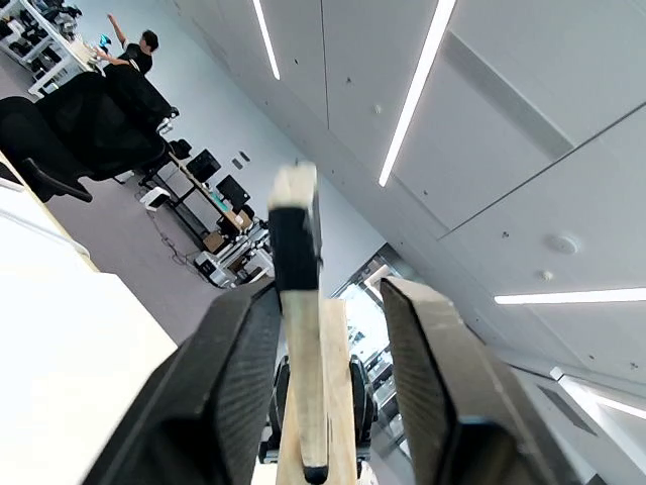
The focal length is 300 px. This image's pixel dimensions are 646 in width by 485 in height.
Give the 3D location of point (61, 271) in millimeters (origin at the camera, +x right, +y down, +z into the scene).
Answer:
(-455, 12, 519)

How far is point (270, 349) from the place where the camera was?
3.52 inches

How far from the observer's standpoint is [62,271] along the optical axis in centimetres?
52.2

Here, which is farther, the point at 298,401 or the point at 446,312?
the point at 298,401

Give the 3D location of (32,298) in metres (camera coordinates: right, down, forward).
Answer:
(-0.409, 0.047, 0.420)

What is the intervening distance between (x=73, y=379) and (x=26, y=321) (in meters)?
0.10

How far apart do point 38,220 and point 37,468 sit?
497 mm

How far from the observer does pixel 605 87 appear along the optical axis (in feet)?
4.74

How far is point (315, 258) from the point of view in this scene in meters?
0.08

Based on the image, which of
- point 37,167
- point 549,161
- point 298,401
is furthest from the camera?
point 549,161

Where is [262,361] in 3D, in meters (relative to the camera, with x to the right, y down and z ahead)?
(-0.017, 0.026, 0.081)

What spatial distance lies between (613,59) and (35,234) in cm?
215.5

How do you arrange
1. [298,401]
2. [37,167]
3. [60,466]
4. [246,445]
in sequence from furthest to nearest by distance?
[37,167] → [60,466] → [298,401] → [246,445]

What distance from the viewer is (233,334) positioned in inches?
2.50

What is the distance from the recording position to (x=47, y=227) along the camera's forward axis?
1.907 feet

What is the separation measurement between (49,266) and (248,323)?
2.036 feet

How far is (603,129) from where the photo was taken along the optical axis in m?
1.59

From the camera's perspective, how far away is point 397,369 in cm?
8.5

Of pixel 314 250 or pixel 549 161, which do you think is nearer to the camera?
pixel 314 250

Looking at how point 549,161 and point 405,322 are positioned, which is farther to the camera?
point 549,161

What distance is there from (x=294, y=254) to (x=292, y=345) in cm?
3.3

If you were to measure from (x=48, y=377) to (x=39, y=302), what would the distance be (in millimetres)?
133

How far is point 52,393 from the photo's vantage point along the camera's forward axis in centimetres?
34.2
